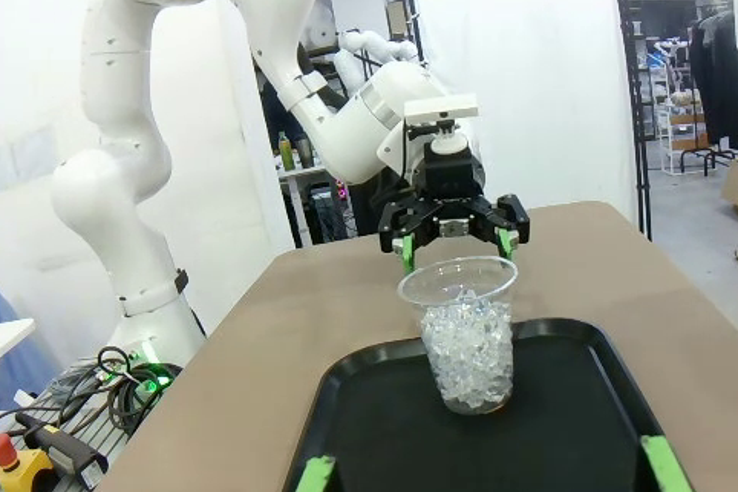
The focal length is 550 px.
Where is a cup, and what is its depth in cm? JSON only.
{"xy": [461, 298], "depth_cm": 39.3}
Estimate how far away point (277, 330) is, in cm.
65.3
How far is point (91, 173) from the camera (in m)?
0.64
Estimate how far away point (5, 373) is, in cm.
176.8
